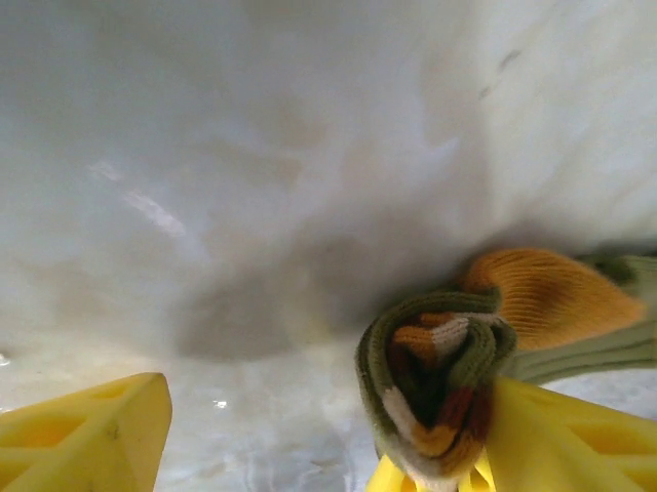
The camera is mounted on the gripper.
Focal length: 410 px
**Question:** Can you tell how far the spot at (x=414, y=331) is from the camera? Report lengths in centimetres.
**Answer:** Roughly 9.7 cm.

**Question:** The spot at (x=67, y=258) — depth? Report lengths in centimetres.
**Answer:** Approximately 6.5 cm.

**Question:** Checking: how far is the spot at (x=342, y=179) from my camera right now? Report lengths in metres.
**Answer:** 0.074 m, roughly.

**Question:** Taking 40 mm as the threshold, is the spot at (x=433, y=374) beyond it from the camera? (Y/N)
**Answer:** Y.

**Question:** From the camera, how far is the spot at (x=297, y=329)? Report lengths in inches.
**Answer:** Maybe 4.1 in.

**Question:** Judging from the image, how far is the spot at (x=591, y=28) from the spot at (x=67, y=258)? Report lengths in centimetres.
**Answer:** Roughly 9.7 cm in a straight line.

